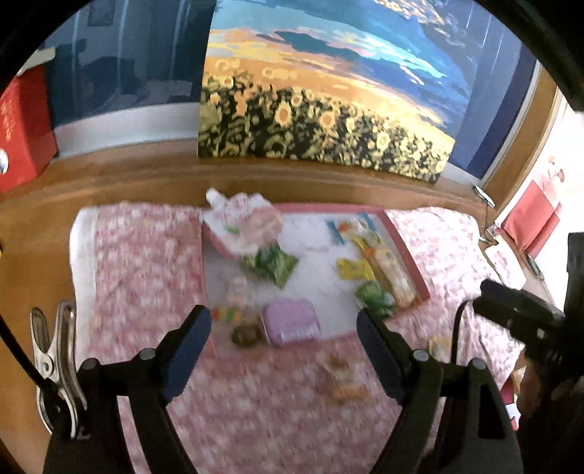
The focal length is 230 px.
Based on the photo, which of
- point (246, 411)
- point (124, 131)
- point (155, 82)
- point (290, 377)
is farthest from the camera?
point (124, 131)

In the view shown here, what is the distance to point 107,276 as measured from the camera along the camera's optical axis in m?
0.194

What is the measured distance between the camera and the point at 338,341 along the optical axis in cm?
22.5

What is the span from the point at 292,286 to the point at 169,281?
138 mm

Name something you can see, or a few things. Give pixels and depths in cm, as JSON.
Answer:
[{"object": "pouch", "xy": [244, 225], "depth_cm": 22.2}]

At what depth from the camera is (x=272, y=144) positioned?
0.888ft

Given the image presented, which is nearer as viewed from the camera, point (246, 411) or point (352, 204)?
point (246, 411)

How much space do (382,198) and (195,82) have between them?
0.364 meters

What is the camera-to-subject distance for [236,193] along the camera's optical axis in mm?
274

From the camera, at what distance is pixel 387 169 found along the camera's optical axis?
0.351 meters

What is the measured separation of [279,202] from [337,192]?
0.090 meters

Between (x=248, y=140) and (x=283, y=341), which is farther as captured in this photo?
(x=248, y=140)

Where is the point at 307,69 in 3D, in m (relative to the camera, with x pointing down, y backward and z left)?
(-0.218, -0.206, -0.031)

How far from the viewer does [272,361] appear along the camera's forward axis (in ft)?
0.646

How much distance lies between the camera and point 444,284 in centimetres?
32.3

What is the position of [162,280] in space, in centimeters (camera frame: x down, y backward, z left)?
(3.4, -21.7, 13.0)

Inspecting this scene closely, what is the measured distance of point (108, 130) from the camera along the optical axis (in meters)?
0.248

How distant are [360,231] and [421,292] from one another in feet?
0.422
